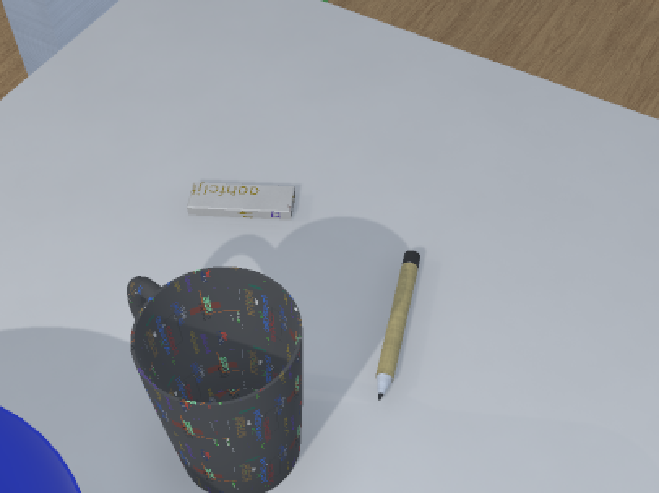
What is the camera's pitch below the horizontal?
49°

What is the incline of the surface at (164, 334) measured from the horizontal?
87°

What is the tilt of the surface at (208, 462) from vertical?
5°

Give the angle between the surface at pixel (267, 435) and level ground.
86°

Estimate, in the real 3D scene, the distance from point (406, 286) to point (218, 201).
0.14 m

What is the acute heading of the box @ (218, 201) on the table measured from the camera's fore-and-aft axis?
82°

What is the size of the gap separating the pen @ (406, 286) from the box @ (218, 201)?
0.08 m

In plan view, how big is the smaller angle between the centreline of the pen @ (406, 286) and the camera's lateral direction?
77°

